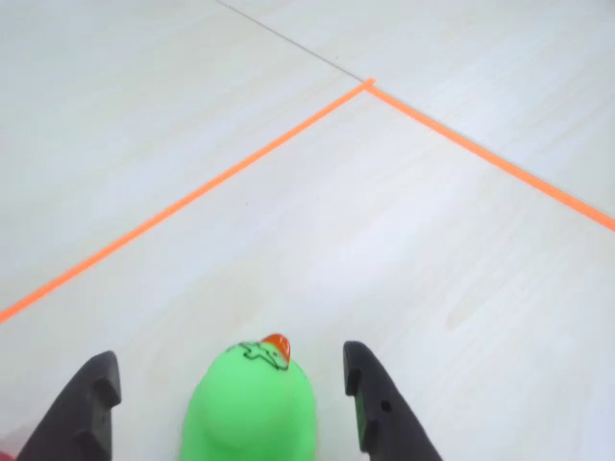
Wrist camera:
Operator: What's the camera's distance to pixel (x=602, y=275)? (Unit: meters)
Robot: Looks like 0.189 m.
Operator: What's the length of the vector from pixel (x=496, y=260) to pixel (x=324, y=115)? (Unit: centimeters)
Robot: 18.9 cm or so.
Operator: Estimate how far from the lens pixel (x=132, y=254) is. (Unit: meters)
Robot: About 0.231 m from the camera.
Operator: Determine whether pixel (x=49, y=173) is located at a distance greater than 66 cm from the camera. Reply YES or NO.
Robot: NO.
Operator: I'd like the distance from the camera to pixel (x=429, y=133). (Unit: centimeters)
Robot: Around 28.4 cm.
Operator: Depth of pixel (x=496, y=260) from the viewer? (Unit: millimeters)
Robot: That's 204 mm.
